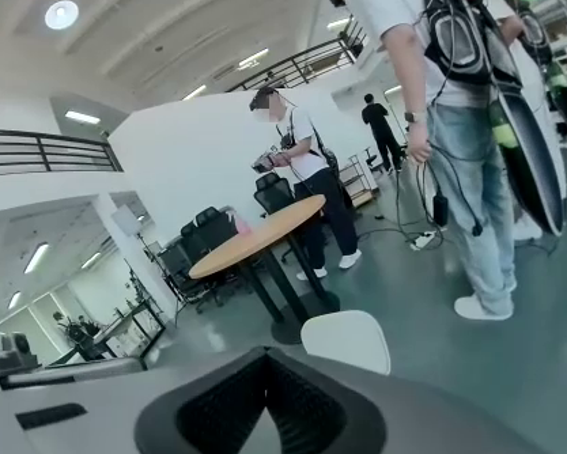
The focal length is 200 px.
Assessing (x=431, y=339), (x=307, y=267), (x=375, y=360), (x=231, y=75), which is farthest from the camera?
(x=231, y=75)

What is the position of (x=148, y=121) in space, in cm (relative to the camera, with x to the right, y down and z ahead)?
(-229.0, -190.8, 301.7)

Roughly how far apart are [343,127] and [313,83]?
6.458 ft

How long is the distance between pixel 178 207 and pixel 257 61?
6.100 metres

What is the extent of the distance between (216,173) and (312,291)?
244.5 centimetres

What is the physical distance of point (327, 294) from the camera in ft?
4.949

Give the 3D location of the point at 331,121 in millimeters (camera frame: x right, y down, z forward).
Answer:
(757, -1665, 3101)

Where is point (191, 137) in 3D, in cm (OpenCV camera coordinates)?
(-147.8, -149.0, 308.2)

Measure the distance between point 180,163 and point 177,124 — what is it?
26.71 inches

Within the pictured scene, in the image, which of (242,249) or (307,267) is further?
(307,267)

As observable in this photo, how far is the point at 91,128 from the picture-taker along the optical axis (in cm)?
398.2

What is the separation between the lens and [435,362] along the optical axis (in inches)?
25.24

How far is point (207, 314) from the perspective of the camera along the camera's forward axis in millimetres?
2253

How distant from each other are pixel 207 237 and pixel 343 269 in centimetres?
177.4

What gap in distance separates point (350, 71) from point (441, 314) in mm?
5208

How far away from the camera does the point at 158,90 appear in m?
5.280

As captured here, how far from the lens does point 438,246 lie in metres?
1.313

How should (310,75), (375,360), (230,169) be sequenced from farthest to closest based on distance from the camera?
(310,75) → (230,169) → (375,360)

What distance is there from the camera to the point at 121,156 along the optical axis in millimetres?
3124

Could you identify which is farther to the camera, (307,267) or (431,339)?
(307,267)

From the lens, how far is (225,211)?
105.47 inches

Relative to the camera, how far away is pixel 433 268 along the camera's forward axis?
1.155 meters

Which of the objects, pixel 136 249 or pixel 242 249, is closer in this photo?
pixel 242 249
